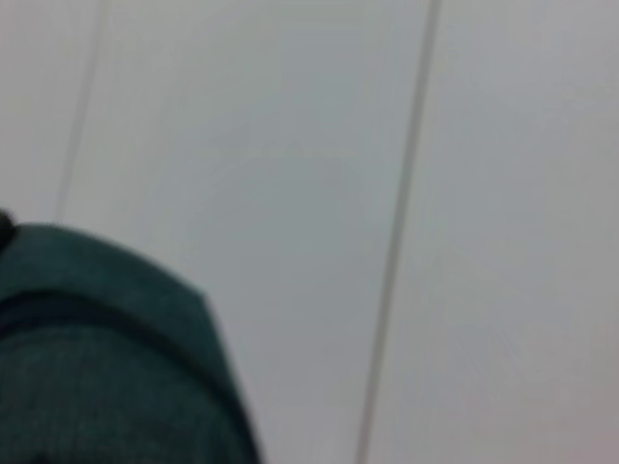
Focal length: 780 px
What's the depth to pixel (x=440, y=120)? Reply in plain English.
That's 0.571m.
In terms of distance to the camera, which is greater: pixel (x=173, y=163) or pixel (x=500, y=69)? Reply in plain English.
Pixel (x=173, y=163) lies farther out.
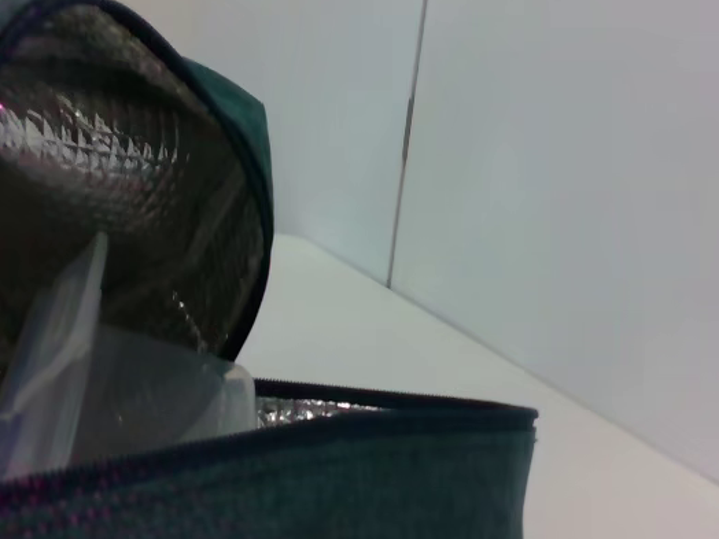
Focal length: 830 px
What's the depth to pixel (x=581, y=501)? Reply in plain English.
That's 0.424m.
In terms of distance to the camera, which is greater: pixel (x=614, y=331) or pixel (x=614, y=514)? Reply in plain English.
Pixel (x=614, y=331) lies farther out.
